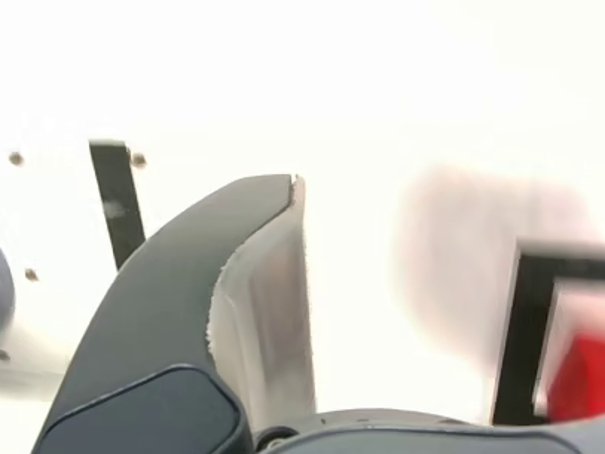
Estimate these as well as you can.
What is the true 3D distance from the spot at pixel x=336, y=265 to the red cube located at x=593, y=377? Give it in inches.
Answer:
4.6 in
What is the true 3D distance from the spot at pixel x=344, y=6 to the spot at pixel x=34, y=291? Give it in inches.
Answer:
8.7 in
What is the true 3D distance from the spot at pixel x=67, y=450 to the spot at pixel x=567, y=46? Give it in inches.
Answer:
8.1 in
